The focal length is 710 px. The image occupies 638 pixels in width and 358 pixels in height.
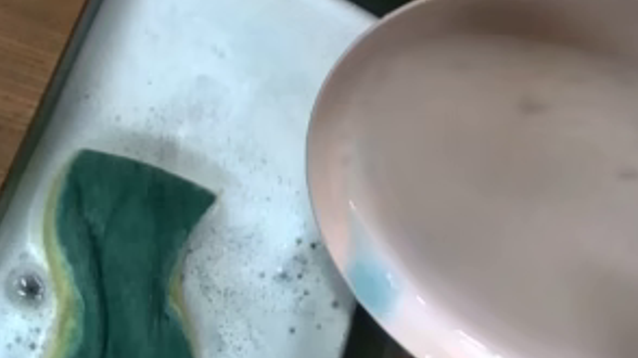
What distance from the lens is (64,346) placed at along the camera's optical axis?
0.302m

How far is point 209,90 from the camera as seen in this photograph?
13.77 inches

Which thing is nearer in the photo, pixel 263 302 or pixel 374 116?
pixel 374 116

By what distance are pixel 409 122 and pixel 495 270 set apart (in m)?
0.068

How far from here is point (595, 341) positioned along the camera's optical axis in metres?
0.258

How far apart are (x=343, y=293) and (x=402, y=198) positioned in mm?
122

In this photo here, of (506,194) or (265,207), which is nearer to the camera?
(506,194)

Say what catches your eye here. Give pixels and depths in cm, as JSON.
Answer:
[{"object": "sponge", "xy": [124, 289], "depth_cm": 30.3}, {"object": "soapy tub", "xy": [205, 16], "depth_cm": 35.2}]

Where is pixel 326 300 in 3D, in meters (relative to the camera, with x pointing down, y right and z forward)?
(0.063, 0.004, 0.368)

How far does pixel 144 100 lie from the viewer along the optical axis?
1.103 ft

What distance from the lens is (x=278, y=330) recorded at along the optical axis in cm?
35.5

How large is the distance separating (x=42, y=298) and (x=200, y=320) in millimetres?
71

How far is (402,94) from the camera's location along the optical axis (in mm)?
233

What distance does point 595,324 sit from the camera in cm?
25.3

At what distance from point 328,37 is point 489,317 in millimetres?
178

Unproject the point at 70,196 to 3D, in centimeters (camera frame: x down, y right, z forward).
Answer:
(0.7, -10.3, 30.1)

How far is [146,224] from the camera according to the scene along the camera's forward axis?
0.309 meters

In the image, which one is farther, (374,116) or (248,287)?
(248,287)
